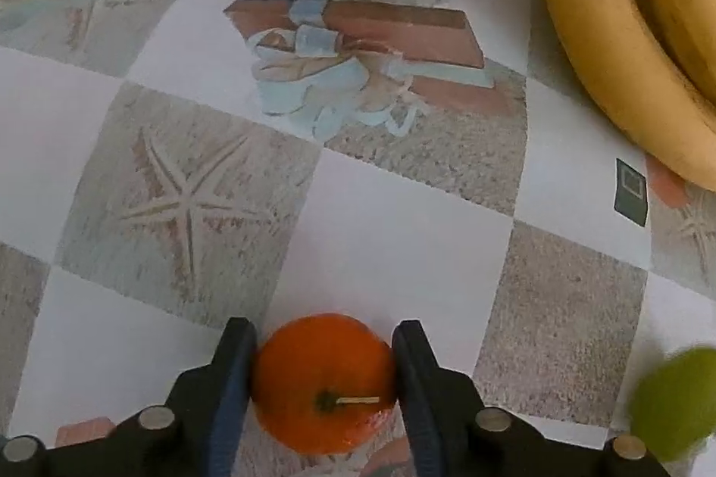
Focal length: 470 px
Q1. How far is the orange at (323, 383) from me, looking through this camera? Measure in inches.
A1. 3.7

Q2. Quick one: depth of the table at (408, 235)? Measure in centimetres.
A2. 12.9

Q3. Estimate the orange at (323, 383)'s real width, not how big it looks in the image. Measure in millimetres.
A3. 32

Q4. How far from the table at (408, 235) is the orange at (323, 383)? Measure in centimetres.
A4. 5.1

